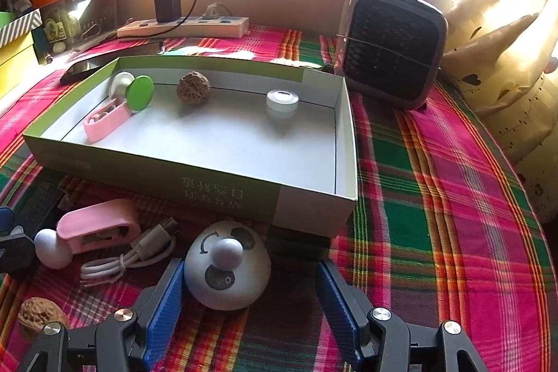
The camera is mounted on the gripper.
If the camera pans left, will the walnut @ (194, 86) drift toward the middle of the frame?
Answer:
yes
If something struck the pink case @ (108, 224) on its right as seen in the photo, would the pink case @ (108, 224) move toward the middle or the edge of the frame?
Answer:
the edge
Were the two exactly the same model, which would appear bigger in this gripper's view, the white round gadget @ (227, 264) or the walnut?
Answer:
the white round gadget
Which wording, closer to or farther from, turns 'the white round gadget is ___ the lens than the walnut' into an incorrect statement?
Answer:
farther from
